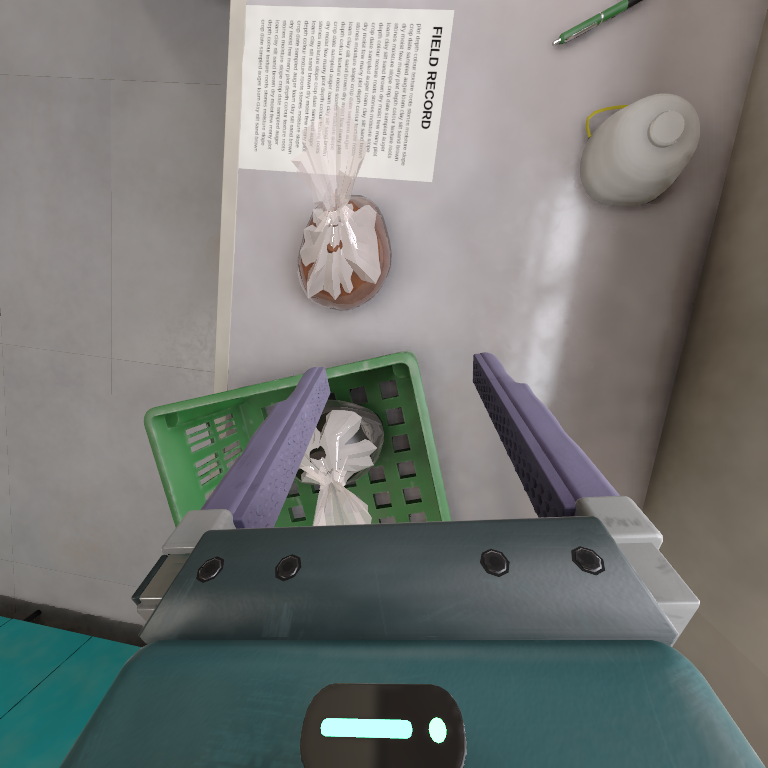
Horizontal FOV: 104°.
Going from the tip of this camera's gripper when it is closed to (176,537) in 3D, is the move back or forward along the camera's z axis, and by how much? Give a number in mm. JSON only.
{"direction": "back", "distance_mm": 95}

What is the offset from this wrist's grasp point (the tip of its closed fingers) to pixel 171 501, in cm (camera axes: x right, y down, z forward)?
(-24.2, 13.5, 16.1)

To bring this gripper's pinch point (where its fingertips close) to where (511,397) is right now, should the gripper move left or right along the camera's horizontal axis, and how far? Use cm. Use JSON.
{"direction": "right", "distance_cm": 4.1}

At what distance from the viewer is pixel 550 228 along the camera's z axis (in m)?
0.412

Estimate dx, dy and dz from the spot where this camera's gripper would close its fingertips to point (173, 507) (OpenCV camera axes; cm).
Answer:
(-24.0, 14.2, 16.2)

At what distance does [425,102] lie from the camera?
16.09 inches

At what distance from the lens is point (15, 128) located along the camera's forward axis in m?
1.352

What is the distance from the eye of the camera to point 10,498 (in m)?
1.601

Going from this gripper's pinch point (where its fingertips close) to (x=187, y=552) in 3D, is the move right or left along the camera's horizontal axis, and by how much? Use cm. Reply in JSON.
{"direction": "left", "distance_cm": 5.4}

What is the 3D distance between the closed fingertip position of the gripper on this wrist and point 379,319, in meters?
0.297

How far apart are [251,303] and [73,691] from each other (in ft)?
6.462

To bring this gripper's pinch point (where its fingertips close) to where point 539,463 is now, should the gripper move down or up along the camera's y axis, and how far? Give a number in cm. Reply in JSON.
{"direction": "down", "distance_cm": 2.8}

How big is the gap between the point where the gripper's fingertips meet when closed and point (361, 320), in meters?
0.302

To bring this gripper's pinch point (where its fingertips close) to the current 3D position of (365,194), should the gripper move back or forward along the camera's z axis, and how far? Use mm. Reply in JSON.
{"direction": "forward", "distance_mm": 263}

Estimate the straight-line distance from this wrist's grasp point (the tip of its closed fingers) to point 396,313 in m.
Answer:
0.296

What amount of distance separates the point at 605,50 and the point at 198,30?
5.521 ft

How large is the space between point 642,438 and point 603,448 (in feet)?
0.177

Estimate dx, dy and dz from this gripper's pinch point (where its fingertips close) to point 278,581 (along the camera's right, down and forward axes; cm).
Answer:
(-2.7, 4.1, -11.5)

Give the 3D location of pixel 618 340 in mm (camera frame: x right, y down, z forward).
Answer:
(329, -61, 420)

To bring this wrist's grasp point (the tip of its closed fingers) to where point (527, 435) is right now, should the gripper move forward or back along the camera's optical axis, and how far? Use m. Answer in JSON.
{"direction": "back", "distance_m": 0.072}
